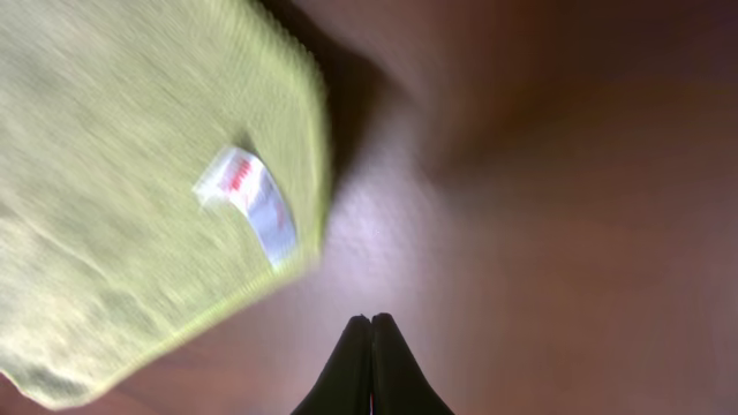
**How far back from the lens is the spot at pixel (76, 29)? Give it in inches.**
4.4

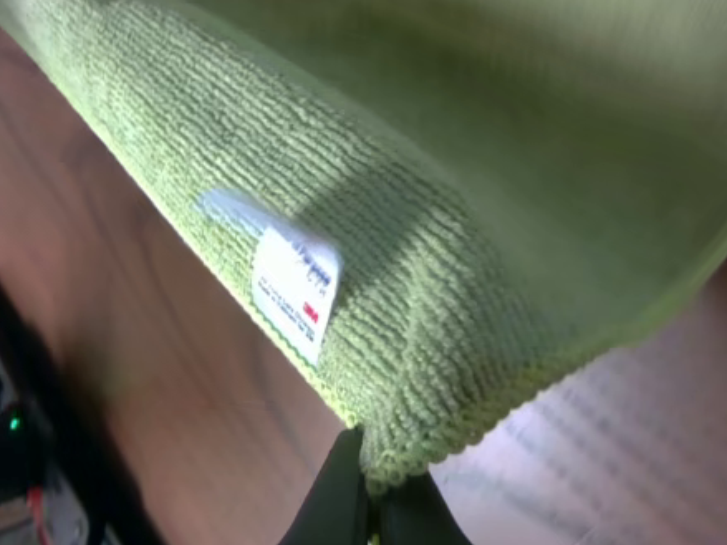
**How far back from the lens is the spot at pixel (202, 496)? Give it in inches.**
11.1

